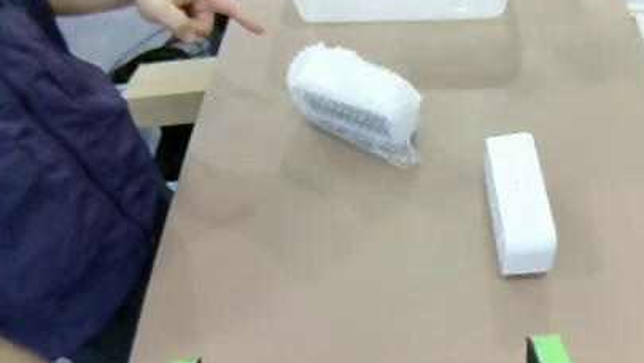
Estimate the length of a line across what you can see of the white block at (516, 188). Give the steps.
Actual size ≈ 13.7 cm
Edges: (508, 136), (531, 272)
Apparent size = √((531 - 508)² + (272 - 136)²) = 138 px
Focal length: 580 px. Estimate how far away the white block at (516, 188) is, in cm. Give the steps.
Depth = focal length × actual size / apparent size = 580 × 13.7 / 138 = 57.6 cm
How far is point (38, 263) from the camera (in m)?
0.548
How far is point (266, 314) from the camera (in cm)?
56.2
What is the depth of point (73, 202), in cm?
57.5
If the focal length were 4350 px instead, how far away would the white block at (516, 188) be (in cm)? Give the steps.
Depth = focal length × actual size / apparent size = 4350 × 13.7 / 138 = 431.8 cm
